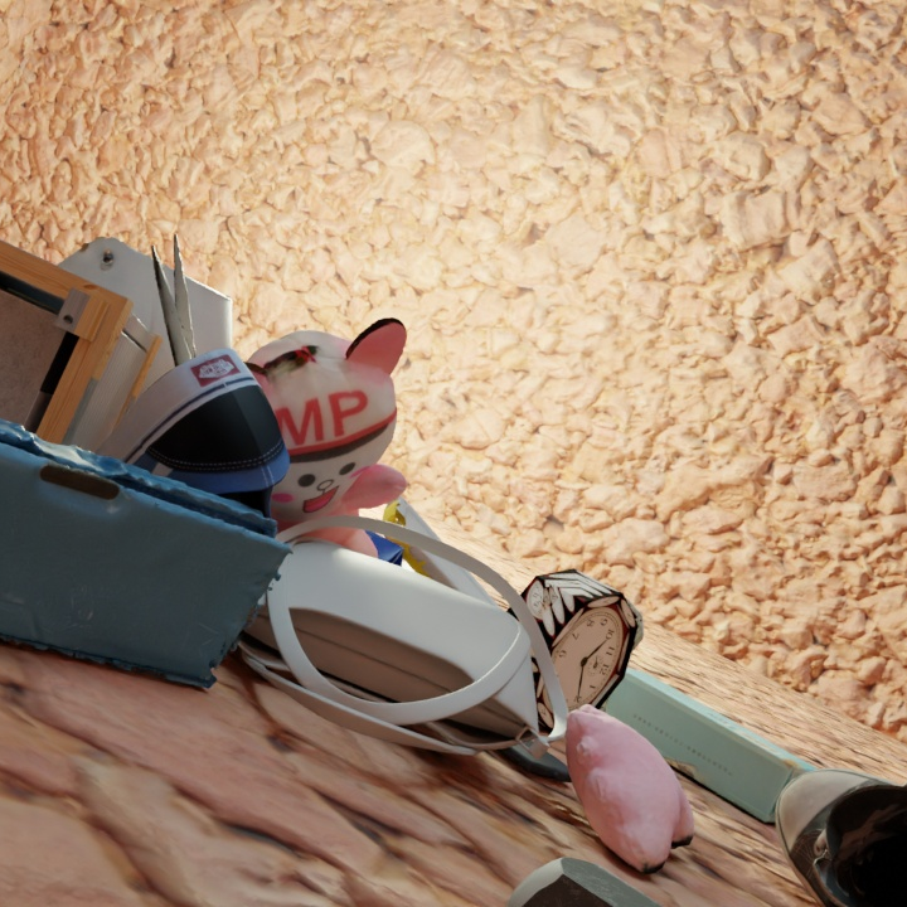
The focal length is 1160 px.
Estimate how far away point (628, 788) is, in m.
0.610
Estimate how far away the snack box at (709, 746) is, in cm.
94.9
